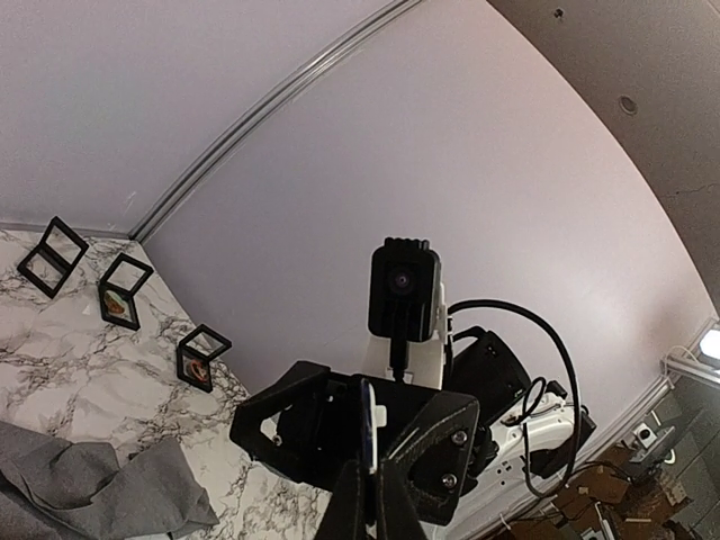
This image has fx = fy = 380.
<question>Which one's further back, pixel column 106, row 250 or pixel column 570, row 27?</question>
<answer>pixel column 570, row 27</answer>
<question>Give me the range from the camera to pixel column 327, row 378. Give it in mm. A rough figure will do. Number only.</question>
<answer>203</answer>
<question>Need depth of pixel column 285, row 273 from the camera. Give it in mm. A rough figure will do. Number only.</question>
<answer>731</answer>
